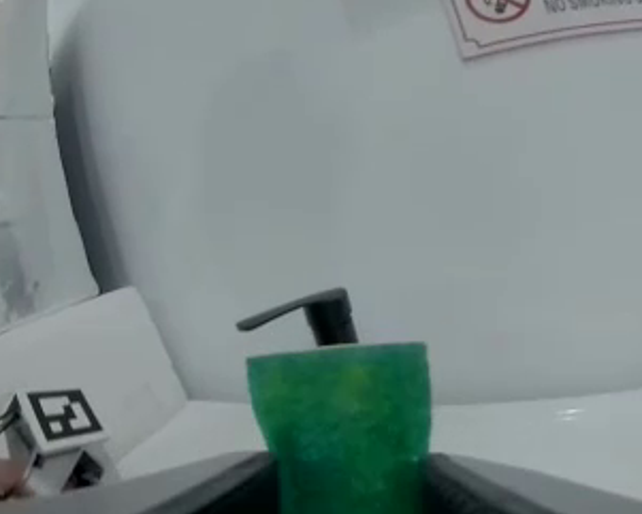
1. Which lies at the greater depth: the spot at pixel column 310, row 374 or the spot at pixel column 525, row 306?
the spot at pixel column 525, row 306
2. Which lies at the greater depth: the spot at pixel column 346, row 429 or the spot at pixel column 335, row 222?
the spot at pixel column 335, row 222
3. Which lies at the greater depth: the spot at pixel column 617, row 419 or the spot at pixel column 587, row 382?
the spot at pixel column 587, row 382
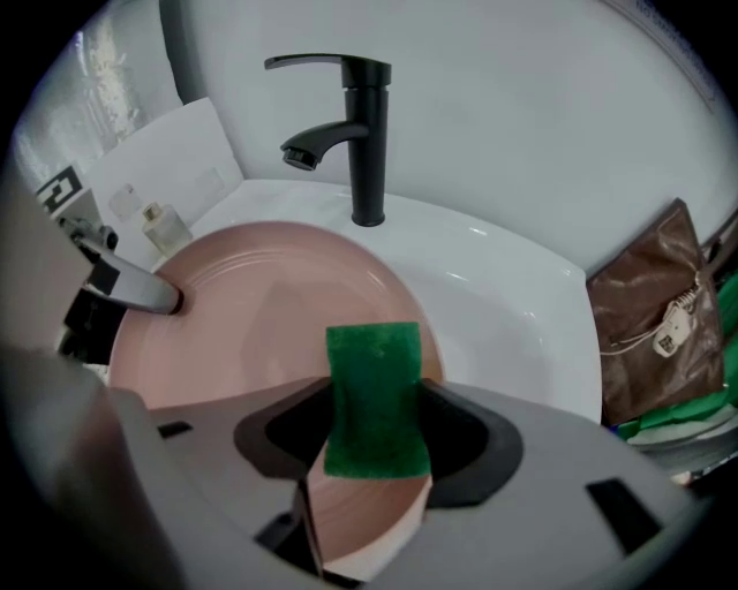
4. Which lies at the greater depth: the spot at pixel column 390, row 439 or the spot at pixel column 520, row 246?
the spot at pixel column 520, row 246
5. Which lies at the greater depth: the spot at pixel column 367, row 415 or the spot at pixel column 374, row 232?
the spot at pixel column 374, row 232
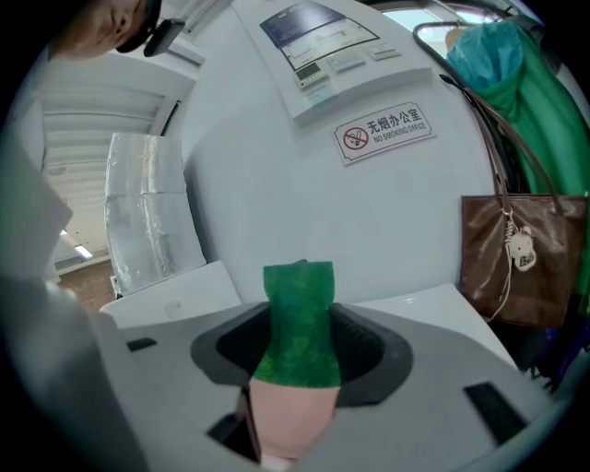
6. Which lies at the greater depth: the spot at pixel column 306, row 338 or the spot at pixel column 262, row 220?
the spot at pixel column 262, row 220
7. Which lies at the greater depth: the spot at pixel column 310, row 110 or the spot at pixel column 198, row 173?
the spot at pixel column 198, row 173
